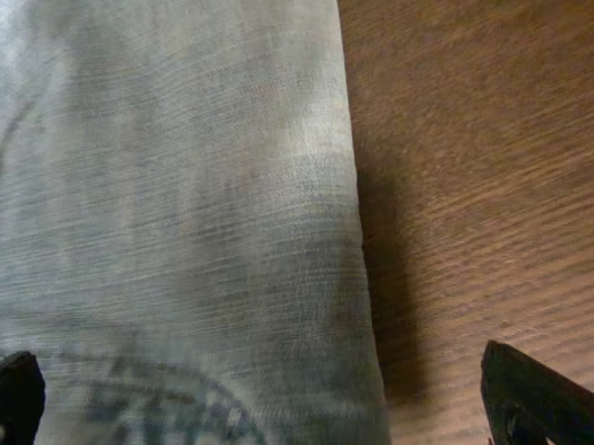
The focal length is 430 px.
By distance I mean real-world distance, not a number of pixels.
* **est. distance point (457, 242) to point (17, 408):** 12 cm
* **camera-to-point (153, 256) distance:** 12 cm
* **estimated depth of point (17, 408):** 7 cm
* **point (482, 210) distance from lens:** 14 cm
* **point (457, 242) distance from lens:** 14 cm
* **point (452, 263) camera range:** 13 cm
